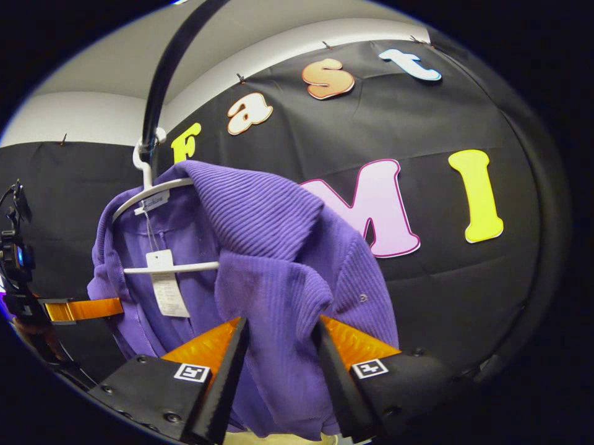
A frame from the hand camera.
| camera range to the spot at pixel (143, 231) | 17.5 centimeters |
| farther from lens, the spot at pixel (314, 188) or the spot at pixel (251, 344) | the spot at pixel (314, 188) |
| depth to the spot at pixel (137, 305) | 17.0 centimeters |
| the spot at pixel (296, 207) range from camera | 12.3 centimeters |
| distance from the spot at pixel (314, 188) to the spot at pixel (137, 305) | 52.9 centimeters |
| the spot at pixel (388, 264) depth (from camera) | 46.0 centimeters |
